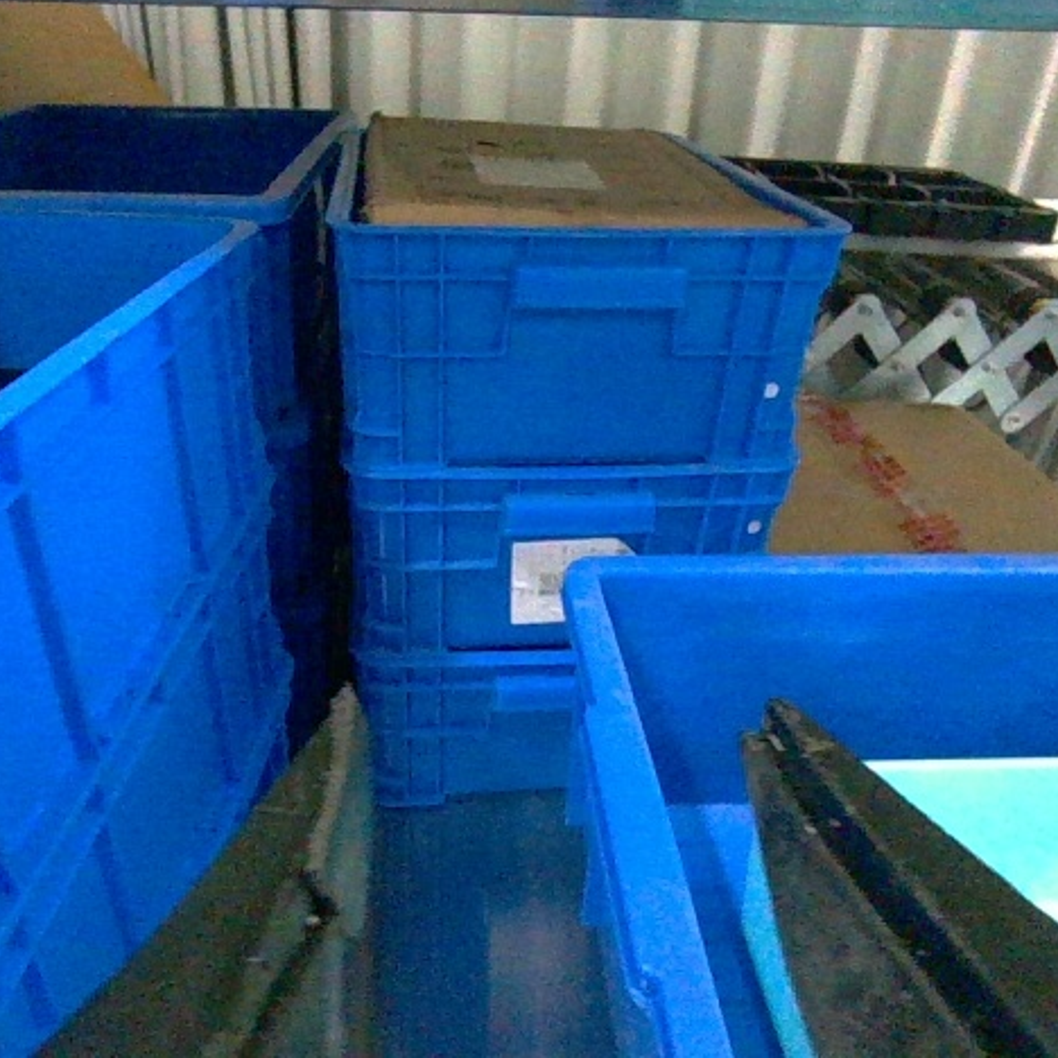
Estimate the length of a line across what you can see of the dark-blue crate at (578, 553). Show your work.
Real size ≈ 29.6 cm
Endpoints: (353, 562), (764, 546)
Size in pixels = sqrt((764 - 353)^2 + (562 - 546)^2) = 411 px
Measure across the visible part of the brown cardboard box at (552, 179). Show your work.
Real size ≈ 27.5 cm
Endpoints: (366, 169), (741, 190)
Size in pixels = sqrt((741 - 366)^2 + (190 - 169)^2) = 376 px
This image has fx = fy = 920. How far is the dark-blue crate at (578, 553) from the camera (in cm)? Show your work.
Depth = focal length * real size / size in pixels = 920 * 29.6 / 411 = 66.3 cm
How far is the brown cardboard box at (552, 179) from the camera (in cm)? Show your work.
Depth = focal length * real size / size in pixels = 920 * 27.5 / 376 = 67.3 cm
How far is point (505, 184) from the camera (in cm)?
65.7
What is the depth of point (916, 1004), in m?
0.070
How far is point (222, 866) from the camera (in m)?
0.075
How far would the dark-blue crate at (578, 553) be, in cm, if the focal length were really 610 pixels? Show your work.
Depth = focal length * real size / size in pixels = 610 * 29.6 / 411 = 43.9 cm
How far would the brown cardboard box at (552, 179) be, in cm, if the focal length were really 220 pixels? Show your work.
Depth = focal length * real size / size in pixels = 220 * 27.5 / 376 = 16.1 cm
